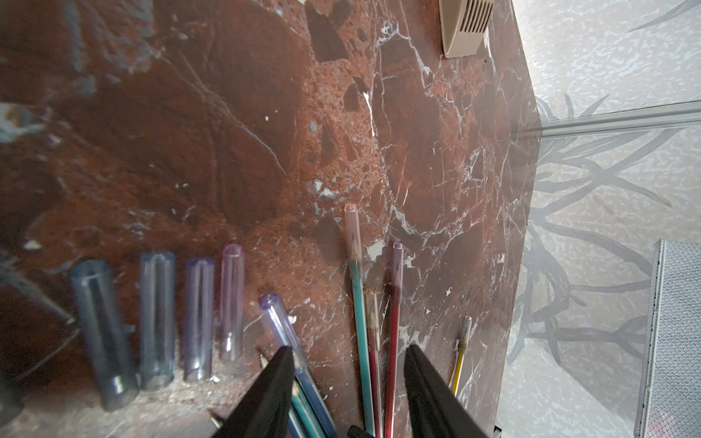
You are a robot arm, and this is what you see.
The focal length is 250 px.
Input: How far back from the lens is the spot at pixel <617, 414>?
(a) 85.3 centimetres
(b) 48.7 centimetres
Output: (b) 48.7 centimetres
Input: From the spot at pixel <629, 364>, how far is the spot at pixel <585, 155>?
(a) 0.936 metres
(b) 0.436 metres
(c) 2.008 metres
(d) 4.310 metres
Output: (b) 0.436 metres
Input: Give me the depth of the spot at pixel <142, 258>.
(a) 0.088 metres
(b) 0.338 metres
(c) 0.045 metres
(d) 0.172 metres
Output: (a) 0.088 metres
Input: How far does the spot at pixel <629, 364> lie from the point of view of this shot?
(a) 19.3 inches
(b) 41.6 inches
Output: (a) 19.3 inches
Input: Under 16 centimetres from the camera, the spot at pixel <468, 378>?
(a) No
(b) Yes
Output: (a) No
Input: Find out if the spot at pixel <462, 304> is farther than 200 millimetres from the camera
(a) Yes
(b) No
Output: (a) Yes
